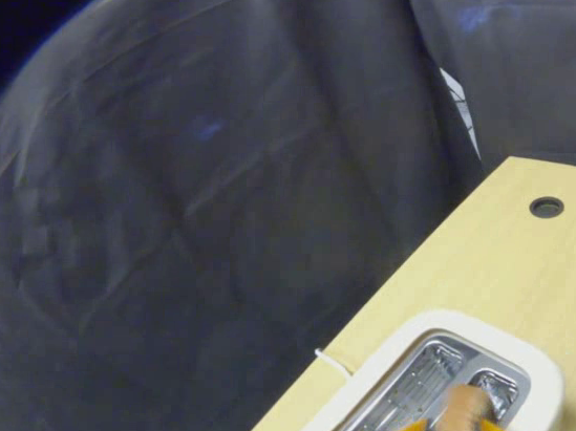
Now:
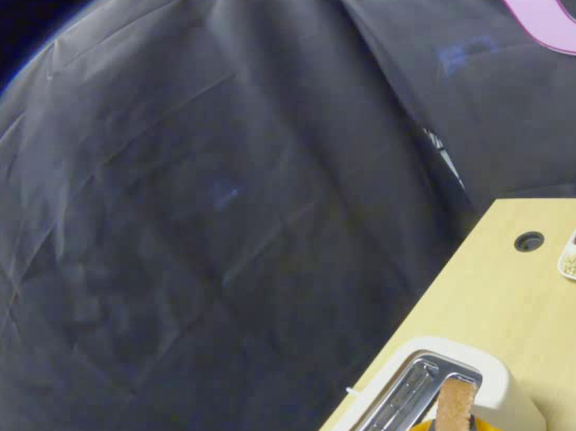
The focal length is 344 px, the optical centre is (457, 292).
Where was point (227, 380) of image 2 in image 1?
[178, 329]
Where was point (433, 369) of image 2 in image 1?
[447, 354]
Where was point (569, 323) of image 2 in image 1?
out of view
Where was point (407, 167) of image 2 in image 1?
[420, 106]
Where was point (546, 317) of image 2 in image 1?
[563, 297]
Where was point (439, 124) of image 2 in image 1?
[462, 70]
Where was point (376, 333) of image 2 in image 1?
[350, 288]
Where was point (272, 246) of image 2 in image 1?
[249, 177]
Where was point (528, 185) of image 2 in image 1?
[548, 148]
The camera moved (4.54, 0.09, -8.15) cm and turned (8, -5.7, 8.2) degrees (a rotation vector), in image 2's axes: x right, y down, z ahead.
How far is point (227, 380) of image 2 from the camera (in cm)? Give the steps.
In image 1: (178, 329)
Lens distortion: too large to triangulate
Depth ≈ 53.8 cm
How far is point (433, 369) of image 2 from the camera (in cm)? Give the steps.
In image 1: (447, 354)
Lens distortion: too large to triangulate
Depth ≈ 27.6 cm
